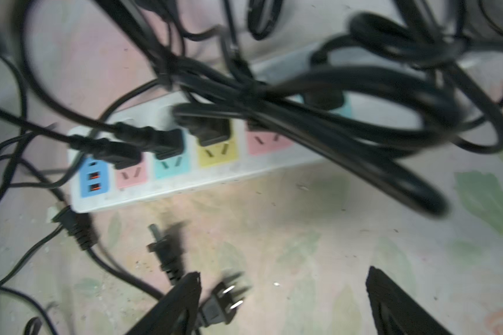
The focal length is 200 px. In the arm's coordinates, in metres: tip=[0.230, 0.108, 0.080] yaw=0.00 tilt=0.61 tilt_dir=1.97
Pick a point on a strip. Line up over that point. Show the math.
Strip: pixel (214, 176)
Spot straight below the gripper: (300, 238)
Error right in the picture ~ -0.061 m
Error up in the picture ~ 0.047 m
Picture right, in the arm's axes = (cos(yaw), sin(yaw)) = (cos(0.00), sin(0.00)) = (1.000, 0.000)
Picture up, in the arm's axes = (-sin(yaw), cos(yaw)) = (0.000, 1.000)
Move = error right * picture right + error up * picture up = -0.061 * (1.000, 0.000) + 0.047 * (0.000, 1.000) = (-0.061, 0.047) m
New position = tip + move = (0.230, 0.108) + (-0.061, 0.047) = (0.169, 0.155) m
Distance to move = sqrt((-0.061)**2 + 0.047**2) = 0.077 m
Already lined up (within 0.02 m)? 0.077 >= 0.02, so no
